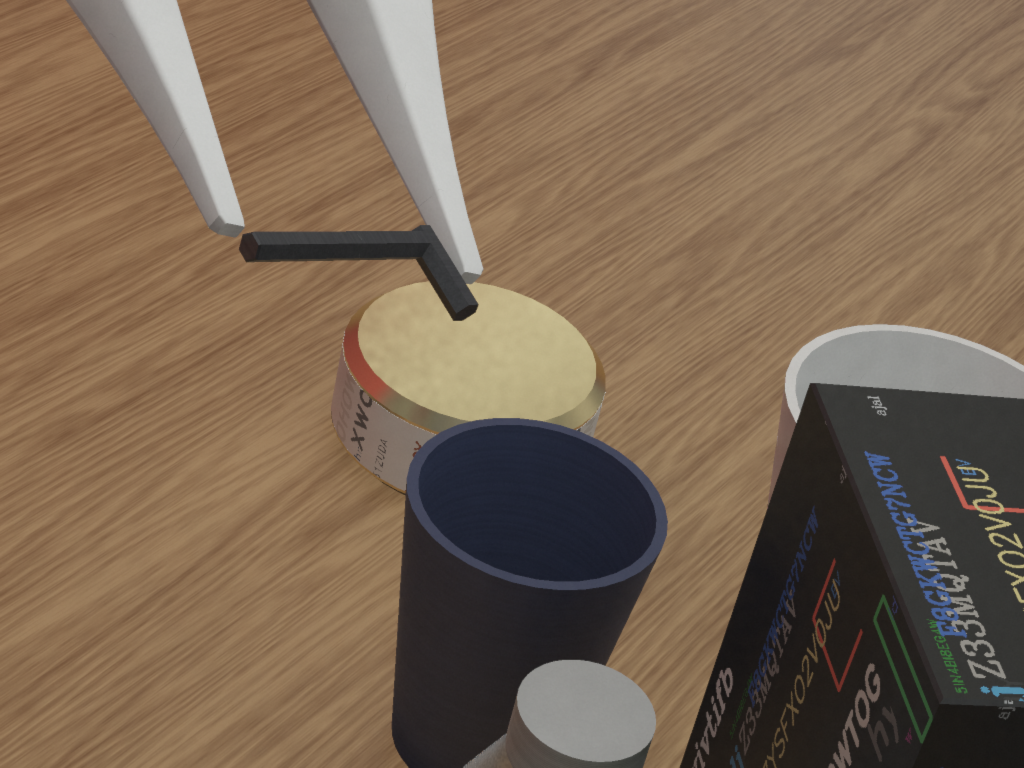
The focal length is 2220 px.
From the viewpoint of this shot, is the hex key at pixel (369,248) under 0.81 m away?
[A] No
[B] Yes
B
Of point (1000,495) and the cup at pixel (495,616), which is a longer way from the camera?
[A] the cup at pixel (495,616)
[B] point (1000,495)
A
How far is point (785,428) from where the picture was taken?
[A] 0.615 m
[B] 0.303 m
A
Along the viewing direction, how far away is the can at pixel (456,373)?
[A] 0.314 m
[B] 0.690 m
B
